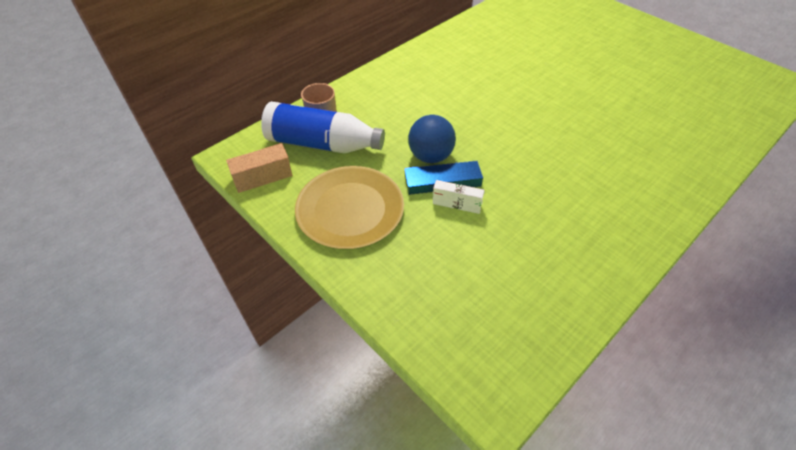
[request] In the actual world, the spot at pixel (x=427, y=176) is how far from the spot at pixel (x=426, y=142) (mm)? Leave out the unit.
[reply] 45
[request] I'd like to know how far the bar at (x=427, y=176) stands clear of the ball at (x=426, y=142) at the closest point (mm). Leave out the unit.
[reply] 5
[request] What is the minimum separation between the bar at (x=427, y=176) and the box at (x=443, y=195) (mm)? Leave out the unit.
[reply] 8
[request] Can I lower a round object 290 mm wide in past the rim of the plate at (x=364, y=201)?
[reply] no
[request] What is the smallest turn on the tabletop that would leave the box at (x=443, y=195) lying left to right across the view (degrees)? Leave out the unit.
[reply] 16
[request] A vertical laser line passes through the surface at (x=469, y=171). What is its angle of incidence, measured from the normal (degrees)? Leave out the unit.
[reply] 0
